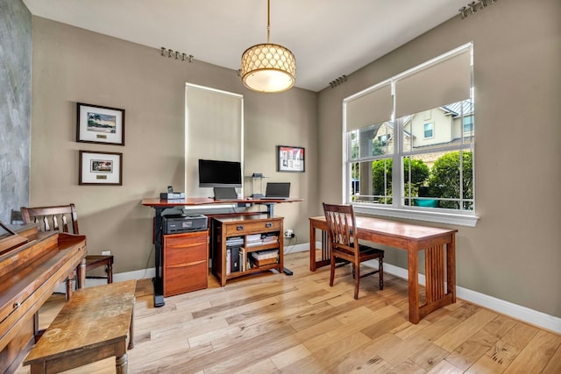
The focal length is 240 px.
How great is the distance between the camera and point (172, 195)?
98.2 inches

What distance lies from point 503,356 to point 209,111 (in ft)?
12.0

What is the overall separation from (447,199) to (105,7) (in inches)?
153

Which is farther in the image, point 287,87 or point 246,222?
point 246,222

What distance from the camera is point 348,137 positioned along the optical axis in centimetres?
381

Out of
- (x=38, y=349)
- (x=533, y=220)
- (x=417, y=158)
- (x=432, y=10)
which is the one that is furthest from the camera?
(x=417, y=158)

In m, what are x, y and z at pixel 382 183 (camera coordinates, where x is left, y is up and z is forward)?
(-1.38, 0.05, 3.29)

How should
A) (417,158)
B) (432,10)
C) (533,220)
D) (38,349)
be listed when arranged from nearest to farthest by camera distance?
(38,349) < (533,220) < (432,10) < (417,158)

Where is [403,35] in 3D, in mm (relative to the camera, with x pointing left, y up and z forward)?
(-1369, 1685, 2707)

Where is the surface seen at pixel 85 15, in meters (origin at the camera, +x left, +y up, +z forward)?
(1.92, 1.69, 2.40)

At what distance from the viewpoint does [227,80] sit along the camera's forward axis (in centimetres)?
342

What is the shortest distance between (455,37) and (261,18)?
6.35ft

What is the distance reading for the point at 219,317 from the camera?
81.5 inches

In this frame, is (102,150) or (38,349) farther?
(102,150)

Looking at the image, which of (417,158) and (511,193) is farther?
(417,158)

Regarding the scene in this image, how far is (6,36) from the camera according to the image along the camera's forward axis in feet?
6.47

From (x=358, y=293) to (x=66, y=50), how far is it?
3950mm

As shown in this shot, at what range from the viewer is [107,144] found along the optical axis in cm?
270

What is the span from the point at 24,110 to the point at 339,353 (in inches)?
133

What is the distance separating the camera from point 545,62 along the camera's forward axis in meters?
1.91

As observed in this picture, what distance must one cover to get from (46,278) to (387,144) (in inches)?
133

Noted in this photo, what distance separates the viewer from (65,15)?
7.88ft

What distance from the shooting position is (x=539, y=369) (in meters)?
1.50
